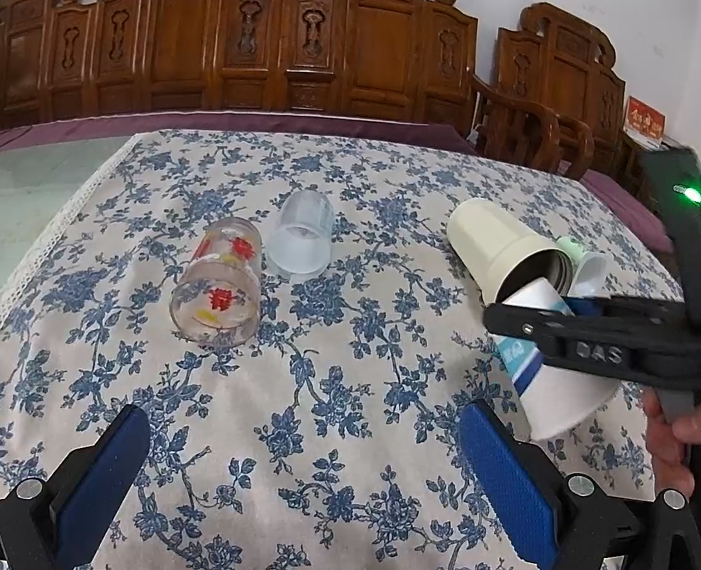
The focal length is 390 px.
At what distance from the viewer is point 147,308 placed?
0.294m

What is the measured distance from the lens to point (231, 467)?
0.680 ft

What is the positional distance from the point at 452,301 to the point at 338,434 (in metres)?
0.185

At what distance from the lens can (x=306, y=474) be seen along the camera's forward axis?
0.215 metres

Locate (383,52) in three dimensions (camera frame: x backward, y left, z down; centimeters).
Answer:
(-117.9, -13.5, -81.1)

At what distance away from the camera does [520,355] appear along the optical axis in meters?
0.219

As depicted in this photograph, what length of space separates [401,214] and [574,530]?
1.500ft

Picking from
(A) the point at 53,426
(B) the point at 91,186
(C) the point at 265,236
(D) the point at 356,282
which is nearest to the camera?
(A) the point at 53,426

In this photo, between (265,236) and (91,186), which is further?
(91,186)

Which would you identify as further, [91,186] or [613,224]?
[613,224]

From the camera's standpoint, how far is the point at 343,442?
0.237 metres

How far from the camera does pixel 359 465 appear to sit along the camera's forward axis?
22.5 cm

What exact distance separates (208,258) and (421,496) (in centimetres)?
21.7

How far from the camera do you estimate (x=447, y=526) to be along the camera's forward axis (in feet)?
0.653

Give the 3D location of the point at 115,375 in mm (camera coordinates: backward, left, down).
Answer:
(-238, 169, 66)

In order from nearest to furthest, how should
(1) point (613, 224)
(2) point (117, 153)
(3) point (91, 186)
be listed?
1. (3) point (91, 186)
2. (2) point (117, 153)
3. (1) point (613, 224)

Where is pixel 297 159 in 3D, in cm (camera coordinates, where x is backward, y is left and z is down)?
(-58.2, 8.1, -19.8)

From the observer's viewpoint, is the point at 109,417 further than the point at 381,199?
No

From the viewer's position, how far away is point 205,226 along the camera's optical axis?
1.316ft

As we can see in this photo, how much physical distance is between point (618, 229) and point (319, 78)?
3.371 ft

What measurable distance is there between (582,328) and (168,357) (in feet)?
0.873

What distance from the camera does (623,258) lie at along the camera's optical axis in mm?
541

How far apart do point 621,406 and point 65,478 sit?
16.04 inches
